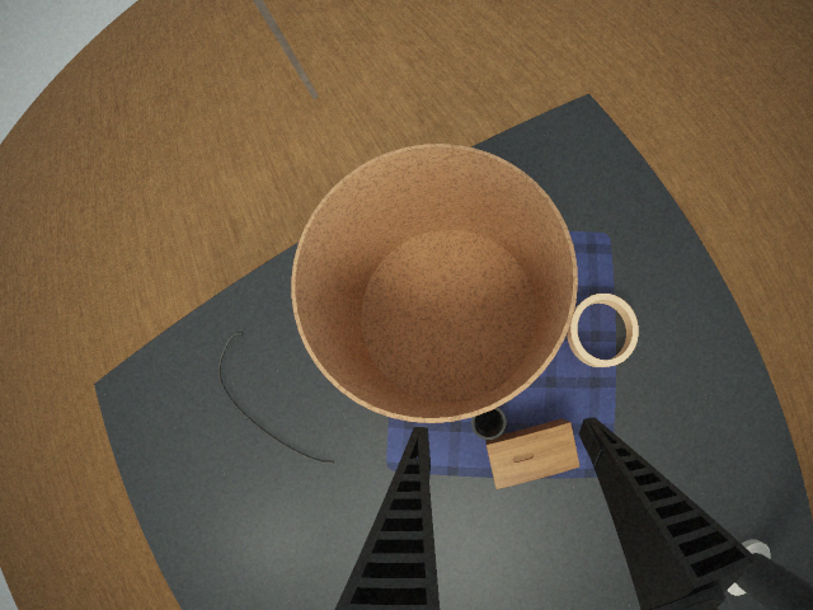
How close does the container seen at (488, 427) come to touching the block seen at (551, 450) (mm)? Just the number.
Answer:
6
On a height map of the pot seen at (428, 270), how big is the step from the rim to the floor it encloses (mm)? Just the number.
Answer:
200
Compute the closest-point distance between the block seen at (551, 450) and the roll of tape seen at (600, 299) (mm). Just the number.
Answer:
76
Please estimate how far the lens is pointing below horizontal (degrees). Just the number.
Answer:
75
